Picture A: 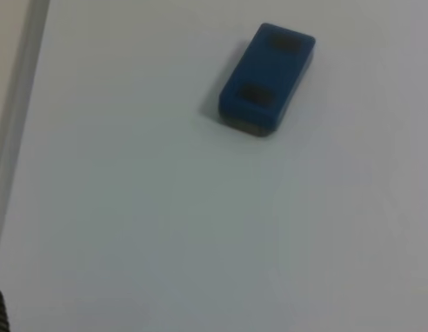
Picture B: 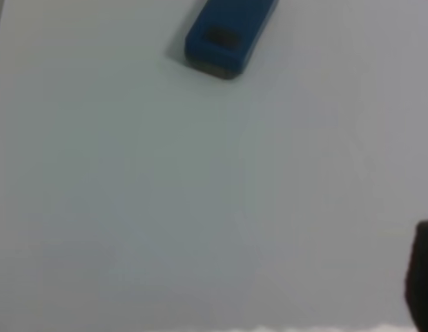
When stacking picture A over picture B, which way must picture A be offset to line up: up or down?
up
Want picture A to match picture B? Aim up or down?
down
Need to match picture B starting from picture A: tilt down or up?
down
